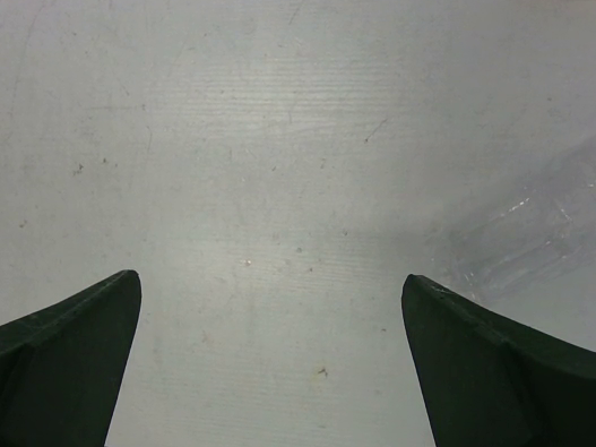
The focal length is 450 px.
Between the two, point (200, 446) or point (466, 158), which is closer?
point (466, 158)

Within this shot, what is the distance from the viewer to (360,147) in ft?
1.053

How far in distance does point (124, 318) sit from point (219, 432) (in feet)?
0.982

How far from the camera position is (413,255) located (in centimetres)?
32.8

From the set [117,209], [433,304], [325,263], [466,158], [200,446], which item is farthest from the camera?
[200,446]

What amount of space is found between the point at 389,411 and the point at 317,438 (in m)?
0.067

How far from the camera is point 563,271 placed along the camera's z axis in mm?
311

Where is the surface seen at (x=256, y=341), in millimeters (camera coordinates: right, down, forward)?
(-35, 97, 364)

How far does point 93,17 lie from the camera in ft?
1.112

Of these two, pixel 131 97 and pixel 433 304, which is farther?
pixel 131 97

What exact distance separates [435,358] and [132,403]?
0.362 metres

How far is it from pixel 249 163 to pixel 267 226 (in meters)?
0.050

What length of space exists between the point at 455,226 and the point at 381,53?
0.131m

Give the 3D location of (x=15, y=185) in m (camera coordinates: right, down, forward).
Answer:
(-0.250, -0.034, 0.379)

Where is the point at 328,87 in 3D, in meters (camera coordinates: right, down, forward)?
(0.021, -0.096, 0.318)

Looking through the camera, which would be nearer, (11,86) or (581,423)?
(581,423)

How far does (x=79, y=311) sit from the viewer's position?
103mm

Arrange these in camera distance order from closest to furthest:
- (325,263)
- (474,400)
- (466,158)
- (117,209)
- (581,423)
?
(581,423) < (474,400) < (466,158) < (325,263) < (117,209)

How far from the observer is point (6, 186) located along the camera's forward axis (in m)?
0.381

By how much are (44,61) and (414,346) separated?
367mm

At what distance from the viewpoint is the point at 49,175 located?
372mm

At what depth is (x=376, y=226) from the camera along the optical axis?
32.9 cm

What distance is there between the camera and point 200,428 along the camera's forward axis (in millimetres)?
390
